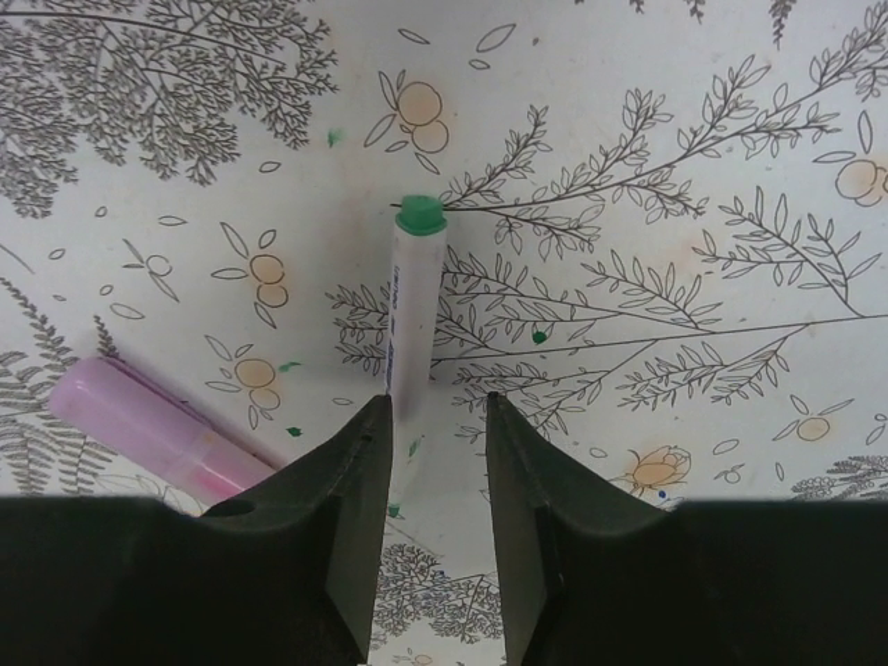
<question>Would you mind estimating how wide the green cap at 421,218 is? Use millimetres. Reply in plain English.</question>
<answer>Roughly 12 millimetres.</answer>
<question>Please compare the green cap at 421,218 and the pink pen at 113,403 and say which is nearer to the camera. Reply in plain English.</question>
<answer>The nearer one is the green cap.</answer>
